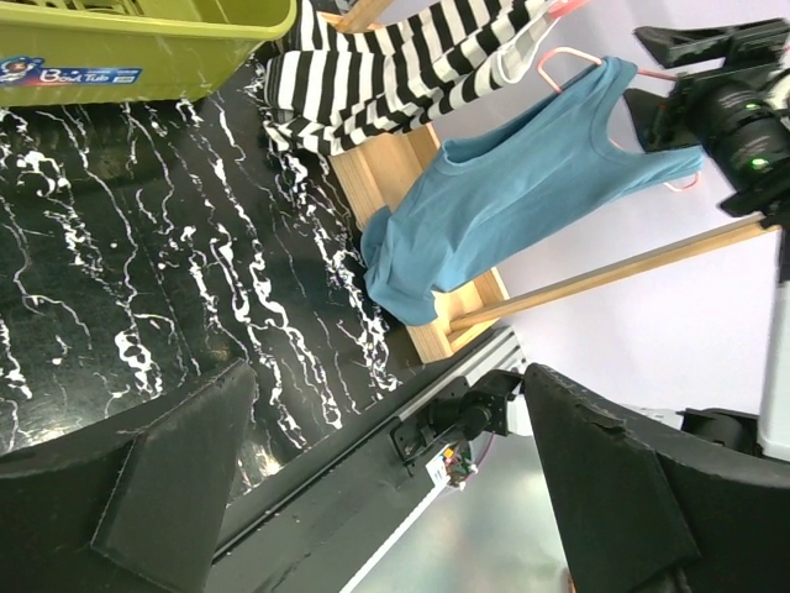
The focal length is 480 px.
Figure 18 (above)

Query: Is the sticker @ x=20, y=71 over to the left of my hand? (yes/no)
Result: yes
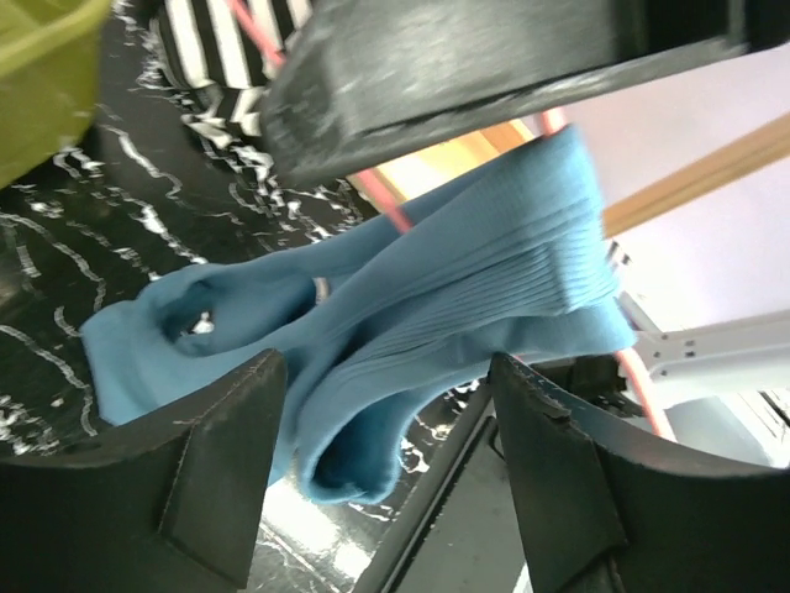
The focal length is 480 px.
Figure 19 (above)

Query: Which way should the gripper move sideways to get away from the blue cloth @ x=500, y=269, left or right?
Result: left
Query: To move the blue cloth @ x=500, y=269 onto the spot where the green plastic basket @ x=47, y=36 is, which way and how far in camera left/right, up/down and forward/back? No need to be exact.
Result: left by 22 cm / up by 14 cm / forward by 16 cm
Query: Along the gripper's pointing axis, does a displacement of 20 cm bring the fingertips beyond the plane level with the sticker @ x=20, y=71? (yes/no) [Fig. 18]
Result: no
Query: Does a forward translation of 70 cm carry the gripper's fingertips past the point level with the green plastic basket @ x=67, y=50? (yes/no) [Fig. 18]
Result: yes
